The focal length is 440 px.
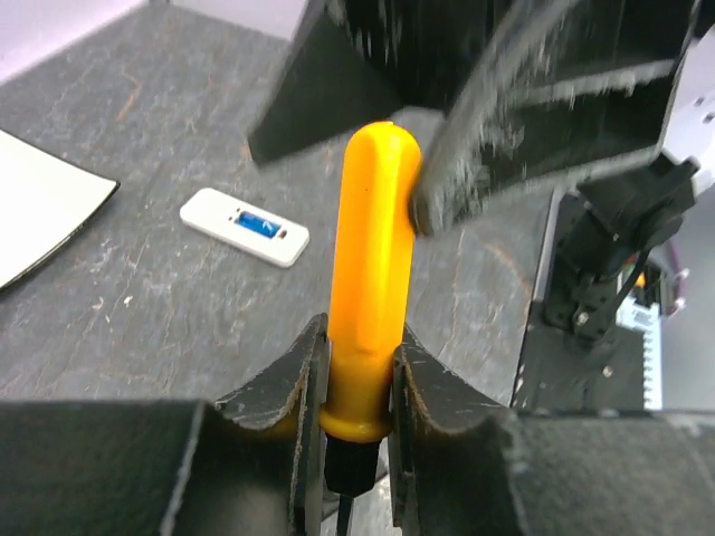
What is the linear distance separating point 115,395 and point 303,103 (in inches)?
12.02

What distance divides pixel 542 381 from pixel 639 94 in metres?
0.32

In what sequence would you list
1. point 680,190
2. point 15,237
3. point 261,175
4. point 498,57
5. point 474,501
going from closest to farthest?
point 474,501, point 498,57, point 680,190, point 15,237, point 261,175

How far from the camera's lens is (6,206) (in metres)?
0.42

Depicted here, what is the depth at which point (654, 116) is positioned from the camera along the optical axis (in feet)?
0.40

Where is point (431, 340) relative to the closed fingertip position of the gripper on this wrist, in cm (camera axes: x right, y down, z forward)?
(6.5, 4.6, 25.7)

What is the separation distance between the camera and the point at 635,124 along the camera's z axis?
0.12 meters

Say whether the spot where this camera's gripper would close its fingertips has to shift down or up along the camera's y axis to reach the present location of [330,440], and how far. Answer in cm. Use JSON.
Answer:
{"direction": "down", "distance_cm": 2.4}

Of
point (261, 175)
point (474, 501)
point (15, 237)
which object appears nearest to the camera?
point (474, 501)

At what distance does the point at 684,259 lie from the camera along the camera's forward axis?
19.73 inches

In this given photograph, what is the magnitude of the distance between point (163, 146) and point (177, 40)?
253 mm

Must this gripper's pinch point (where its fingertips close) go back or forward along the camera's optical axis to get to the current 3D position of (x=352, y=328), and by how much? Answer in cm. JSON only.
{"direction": "back", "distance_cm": 4.6}

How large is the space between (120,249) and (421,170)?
0.41m

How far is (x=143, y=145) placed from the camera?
51.8 cm

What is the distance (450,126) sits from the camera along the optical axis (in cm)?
9.8

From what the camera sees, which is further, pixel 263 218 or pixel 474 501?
pixel 263 218

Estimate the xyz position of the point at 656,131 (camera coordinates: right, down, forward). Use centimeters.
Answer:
(8.2, -3.9, 12.1)

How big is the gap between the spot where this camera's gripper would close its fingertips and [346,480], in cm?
5.2

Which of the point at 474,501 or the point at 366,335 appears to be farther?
the point at 366,335

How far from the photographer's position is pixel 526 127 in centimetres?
10.6

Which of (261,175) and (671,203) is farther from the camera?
(261,175)

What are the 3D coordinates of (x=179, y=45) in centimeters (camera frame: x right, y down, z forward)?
(-28.1, -34.0, 65.8)

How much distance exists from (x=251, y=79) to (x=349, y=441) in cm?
62.2

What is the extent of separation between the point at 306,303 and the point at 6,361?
0.25 metres

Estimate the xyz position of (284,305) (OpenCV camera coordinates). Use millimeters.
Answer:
(-75, 34, 411)

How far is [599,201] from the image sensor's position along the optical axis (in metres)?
0.39

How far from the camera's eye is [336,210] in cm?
49.0
